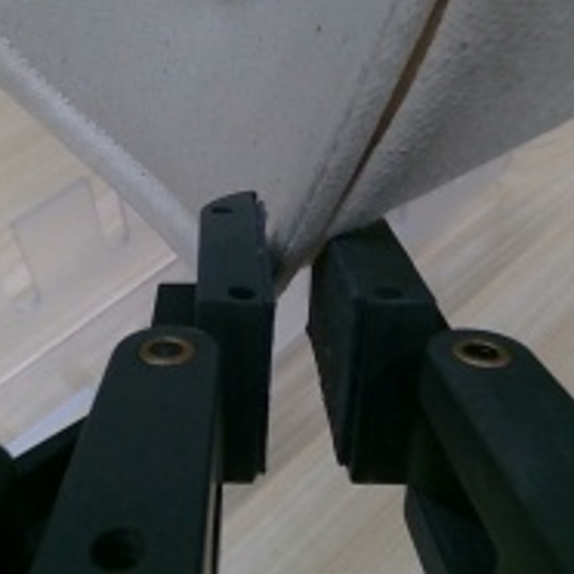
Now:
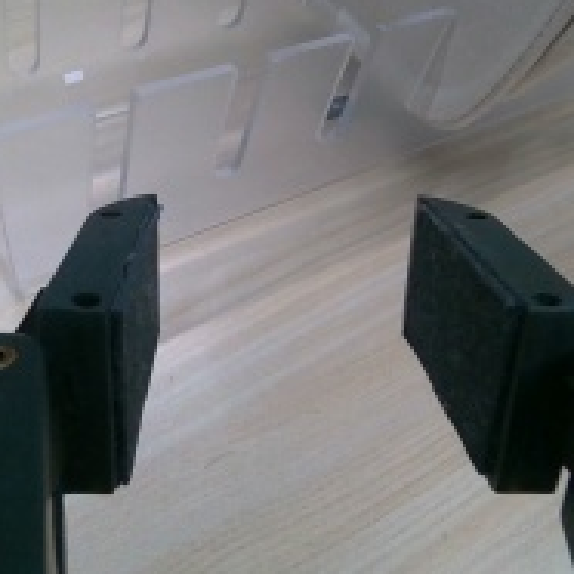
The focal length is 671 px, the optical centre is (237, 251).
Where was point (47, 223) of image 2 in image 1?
out of view
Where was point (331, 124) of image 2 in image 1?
hidden
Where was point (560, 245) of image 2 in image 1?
hidden
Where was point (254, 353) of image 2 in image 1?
out of view
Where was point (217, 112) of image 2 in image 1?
out of view
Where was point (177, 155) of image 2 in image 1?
out of view
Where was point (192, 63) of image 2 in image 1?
[9, 345]
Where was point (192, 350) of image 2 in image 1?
out of view
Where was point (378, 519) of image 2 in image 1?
out of view
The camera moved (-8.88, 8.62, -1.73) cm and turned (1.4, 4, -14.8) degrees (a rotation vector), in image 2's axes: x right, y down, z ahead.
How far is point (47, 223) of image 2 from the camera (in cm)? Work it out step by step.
In image 1: out of view, so can't triangulate
Depth ≈ 17.7 cm
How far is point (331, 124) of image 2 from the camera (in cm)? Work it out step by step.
In image 1: hidden, so can't triangulate
Depth ≈ 21.3 cm
